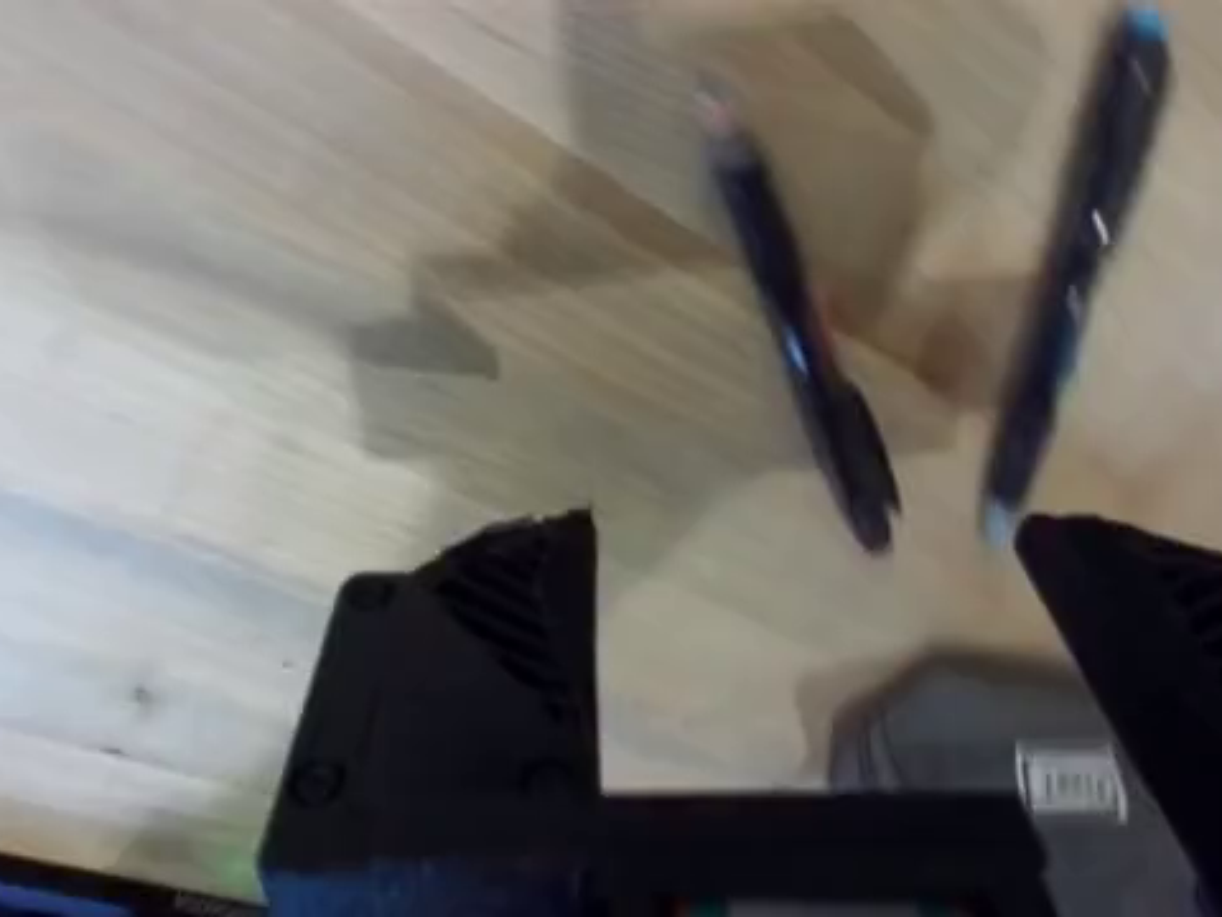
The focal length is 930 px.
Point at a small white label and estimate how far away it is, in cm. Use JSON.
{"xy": [1070, 778], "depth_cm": 29.6}
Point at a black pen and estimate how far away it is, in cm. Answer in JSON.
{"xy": [849, 447], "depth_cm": 25.4}
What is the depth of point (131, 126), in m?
0.185
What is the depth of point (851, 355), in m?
0.246
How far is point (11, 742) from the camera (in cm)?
27.6
